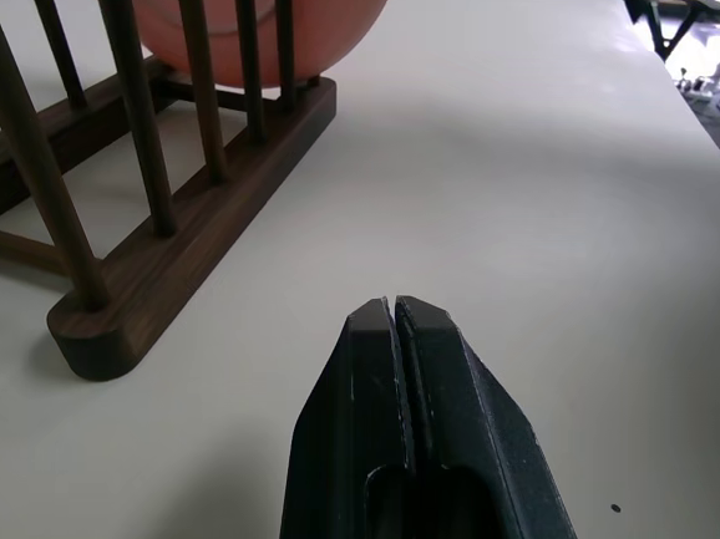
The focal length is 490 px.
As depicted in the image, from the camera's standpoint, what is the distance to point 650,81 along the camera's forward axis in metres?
0.372

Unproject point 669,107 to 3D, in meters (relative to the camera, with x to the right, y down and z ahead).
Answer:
(0.209, -0.110, 0.338)

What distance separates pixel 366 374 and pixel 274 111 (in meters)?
0.213

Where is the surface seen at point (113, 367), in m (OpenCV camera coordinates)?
(-0.074, 0.030, 0.145)

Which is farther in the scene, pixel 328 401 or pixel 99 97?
pixel 99 97

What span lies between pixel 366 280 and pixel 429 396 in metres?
0.121

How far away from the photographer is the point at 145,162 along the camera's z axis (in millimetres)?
160

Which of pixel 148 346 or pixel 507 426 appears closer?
pixel 507 426

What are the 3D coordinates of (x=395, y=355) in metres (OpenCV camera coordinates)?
(0.005, 0.013, 0.075)

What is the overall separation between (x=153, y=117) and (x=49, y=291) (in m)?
0.075

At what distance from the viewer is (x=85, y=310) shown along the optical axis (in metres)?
0.144

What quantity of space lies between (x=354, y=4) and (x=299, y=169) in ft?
0.268

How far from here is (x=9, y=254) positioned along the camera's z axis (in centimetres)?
17.7

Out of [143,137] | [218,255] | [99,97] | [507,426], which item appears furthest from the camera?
[99,97]

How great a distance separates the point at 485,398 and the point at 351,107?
0.261 m

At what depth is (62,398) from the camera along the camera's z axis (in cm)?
14.0

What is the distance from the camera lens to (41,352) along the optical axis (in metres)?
0.152

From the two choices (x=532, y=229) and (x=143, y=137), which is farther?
(x=532, y=229)

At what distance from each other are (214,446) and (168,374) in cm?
3.1

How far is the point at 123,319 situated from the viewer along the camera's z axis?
14.4 centimetres

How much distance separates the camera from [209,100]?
18.3 cm

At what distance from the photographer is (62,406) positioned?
0.453 feet

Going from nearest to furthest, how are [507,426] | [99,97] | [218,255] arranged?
[507,426] → [218,255] → [99,97]
